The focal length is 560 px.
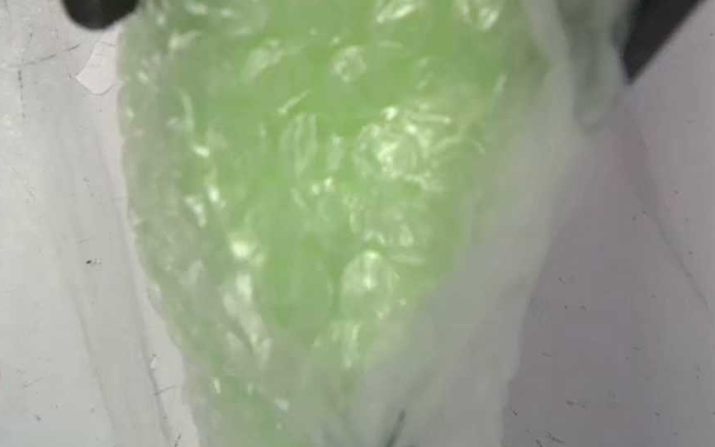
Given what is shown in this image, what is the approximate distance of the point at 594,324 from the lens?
266mm

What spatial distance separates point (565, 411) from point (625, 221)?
87mm

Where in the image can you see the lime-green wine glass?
(327, 150)

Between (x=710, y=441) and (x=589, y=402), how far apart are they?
64 mm

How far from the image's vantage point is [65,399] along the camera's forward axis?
21.6 cm

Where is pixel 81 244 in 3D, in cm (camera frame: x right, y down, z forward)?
(-10.7, 0.6, 21.8)

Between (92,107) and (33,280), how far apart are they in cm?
6.5

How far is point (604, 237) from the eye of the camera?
0.270 metres

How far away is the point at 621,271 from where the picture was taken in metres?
0.271

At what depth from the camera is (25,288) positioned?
21.4 cm

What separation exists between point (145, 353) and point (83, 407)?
0.026m

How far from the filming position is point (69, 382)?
0.217m

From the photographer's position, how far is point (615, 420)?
0.266m

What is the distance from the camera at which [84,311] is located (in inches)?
8.59

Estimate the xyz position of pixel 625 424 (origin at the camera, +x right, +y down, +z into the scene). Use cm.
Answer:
(12.0, 8.1, 26.7)
